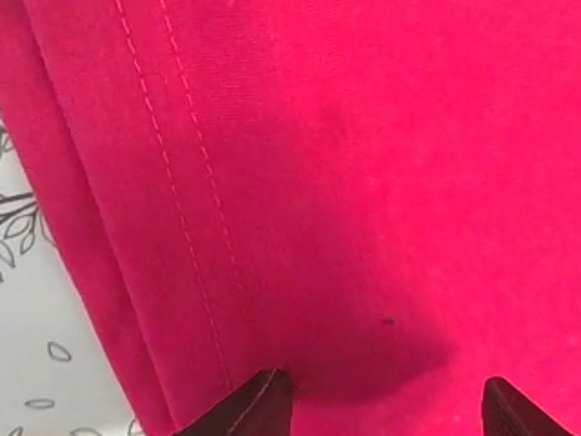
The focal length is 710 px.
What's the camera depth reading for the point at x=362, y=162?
~136 millimeters

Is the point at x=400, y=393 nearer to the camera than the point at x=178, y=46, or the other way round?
the point at x=178, y=46

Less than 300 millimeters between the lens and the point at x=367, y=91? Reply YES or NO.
YES

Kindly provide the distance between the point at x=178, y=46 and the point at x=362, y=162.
~38 millimeters

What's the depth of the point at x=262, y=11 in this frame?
~124 millimeters

